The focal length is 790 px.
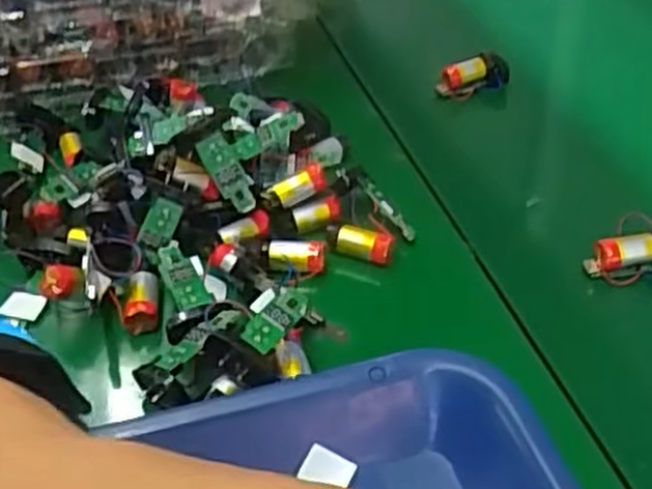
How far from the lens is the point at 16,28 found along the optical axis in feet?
1.579

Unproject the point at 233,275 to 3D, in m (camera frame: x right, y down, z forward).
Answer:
(-0.043, 0.014, 0.373)

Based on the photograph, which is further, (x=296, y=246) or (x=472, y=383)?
(x=296, y=246)

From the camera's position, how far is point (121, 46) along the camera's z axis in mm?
506

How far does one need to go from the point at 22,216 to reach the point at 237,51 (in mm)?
189

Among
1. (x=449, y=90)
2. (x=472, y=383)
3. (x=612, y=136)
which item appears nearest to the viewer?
(x=472, y=383)

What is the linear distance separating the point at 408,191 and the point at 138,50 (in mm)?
195

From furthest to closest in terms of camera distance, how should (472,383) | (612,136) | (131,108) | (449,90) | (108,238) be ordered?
(612,136) → (449,90) → (131,108) → (108,238) → (472,383)

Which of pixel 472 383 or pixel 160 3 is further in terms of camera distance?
pixel 160 3

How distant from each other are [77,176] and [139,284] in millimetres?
86

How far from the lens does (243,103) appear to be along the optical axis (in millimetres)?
484

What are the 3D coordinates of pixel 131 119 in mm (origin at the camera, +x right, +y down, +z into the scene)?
(-116, -75, 478)

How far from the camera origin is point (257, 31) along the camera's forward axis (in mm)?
525

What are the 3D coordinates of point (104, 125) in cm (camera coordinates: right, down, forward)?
(-13.4, -7.2, 48.5)

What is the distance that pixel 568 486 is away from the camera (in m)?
0.281

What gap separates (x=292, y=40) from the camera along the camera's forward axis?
1.836ft

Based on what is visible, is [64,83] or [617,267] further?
[64,83]

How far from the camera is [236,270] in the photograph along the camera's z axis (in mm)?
372

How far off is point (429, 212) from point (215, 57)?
0.178 meters

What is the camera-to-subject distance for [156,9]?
49.9 cm

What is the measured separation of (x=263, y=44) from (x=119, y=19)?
0.100 metres

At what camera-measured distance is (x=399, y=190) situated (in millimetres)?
510

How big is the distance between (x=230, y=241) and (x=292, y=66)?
7.00 inches
